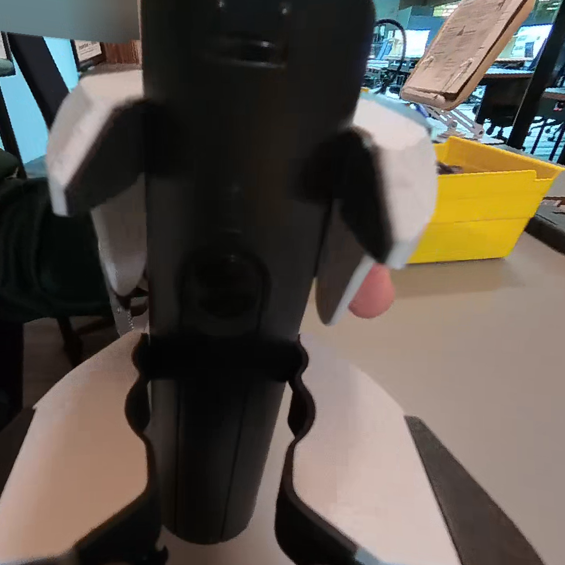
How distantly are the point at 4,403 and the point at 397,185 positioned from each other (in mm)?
360

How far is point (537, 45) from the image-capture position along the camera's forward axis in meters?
5.25

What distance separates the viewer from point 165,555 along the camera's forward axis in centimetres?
17.6

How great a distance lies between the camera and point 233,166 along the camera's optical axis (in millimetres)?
86

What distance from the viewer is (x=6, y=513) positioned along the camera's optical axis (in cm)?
5.6

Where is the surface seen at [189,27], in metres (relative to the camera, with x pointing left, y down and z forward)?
(0.017, -0.042, 0.077)

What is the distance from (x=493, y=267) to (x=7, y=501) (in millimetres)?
555

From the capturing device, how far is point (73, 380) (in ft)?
0.30

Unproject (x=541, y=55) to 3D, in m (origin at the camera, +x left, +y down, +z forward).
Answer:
(-0.748, -0.649, 1.506)

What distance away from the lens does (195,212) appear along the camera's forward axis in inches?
3.53

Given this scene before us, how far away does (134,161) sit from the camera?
8.9cm

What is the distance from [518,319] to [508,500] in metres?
0.23

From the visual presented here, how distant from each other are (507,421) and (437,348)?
0.09 metres

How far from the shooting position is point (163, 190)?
9.1 centimetres

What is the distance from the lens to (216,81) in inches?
3.13

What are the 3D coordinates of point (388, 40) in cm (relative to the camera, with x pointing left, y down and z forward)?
(-110.9, -267.5, 550.4)
